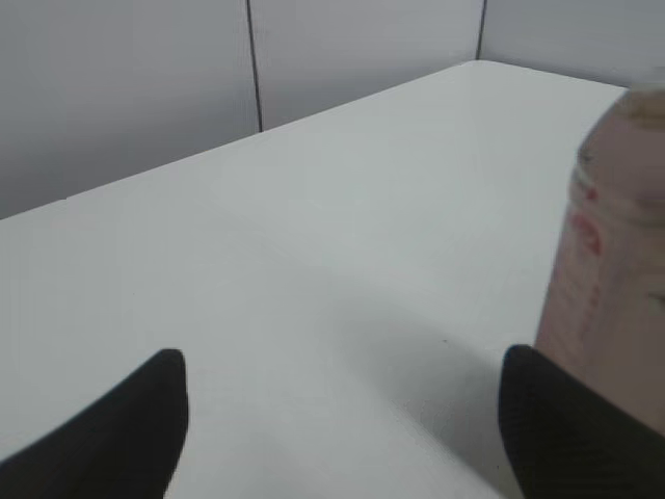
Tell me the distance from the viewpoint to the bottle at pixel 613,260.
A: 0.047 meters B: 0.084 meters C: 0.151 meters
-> C
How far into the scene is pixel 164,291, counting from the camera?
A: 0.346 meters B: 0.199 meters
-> A
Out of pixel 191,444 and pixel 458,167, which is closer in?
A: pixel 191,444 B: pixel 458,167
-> A
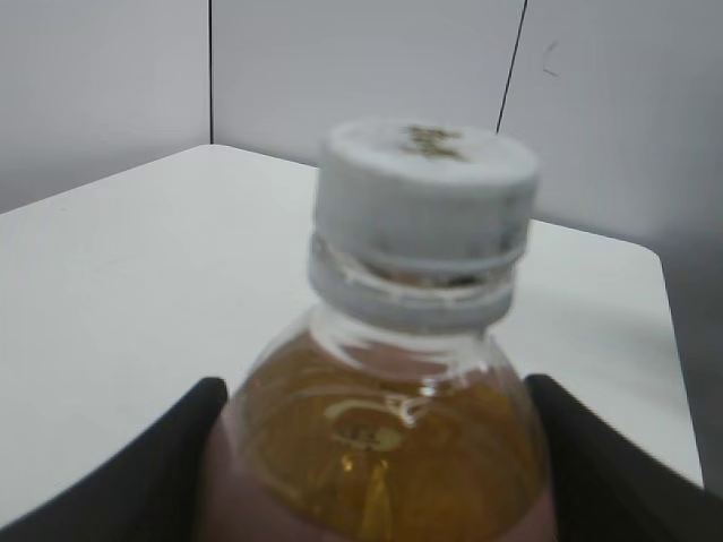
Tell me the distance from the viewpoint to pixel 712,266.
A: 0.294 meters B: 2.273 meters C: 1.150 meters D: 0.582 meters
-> D
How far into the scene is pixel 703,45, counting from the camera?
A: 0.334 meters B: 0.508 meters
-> B
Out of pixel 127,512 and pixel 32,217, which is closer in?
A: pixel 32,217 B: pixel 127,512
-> B
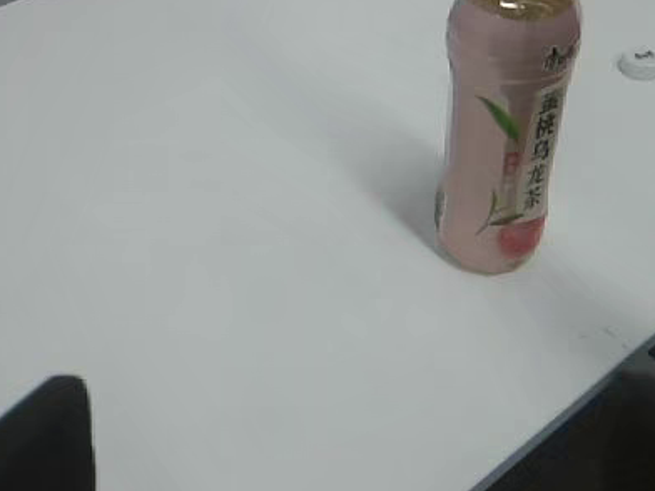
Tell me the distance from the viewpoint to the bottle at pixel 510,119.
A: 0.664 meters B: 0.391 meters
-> B
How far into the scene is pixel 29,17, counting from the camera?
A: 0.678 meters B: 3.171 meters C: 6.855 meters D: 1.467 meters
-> A
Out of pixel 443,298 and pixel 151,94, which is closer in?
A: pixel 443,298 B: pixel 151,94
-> A
